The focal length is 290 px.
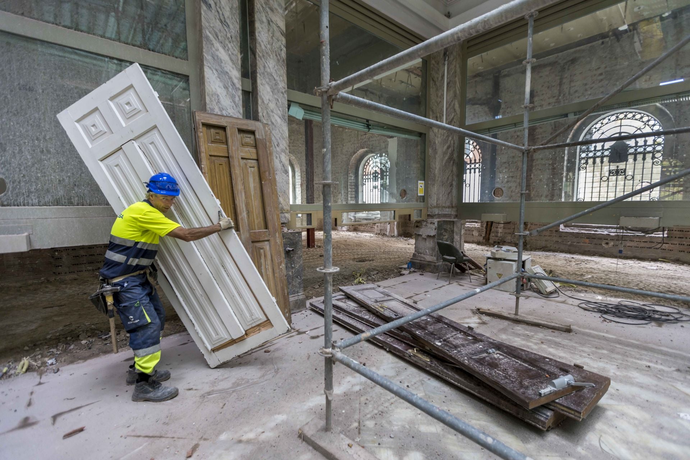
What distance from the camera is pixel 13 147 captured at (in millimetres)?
2469

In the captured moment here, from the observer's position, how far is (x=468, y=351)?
2475 mm

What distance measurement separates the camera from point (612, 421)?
6.33ft

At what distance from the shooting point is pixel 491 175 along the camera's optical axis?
5613mm

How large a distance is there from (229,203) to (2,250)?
1794mm

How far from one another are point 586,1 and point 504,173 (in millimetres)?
2695

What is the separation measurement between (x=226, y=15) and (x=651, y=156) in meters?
7.31

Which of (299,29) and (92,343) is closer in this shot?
(92,343)

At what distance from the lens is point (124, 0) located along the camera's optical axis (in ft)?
9.45

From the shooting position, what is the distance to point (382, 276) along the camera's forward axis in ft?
19.8

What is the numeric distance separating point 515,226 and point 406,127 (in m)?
7.58

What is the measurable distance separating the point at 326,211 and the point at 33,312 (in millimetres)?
5148

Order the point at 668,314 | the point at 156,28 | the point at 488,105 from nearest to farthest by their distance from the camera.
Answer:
the point at 156,28 < the point at 668,314 < the point at 488,105

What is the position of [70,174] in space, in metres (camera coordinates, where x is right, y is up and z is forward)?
(-2.57, 0.52, 2.72)

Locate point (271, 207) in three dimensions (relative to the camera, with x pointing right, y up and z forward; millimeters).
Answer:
(-821, 255, 3244)

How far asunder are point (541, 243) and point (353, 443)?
1111cm

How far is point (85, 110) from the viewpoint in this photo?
233 centimetres

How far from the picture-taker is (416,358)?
8.54 feet

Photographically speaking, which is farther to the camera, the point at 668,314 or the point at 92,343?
the point at 668,314

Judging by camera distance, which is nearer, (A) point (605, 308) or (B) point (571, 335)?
(B) point (571, 335)

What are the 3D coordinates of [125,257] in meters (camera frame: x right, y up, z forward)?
(-1.63, -0.20, 2.16)

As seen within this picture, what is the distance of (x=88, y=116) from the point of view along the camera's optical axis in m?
2.36

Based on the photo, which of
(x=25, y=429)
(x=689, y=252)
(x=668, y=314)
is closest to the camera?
(x=25, y=429)
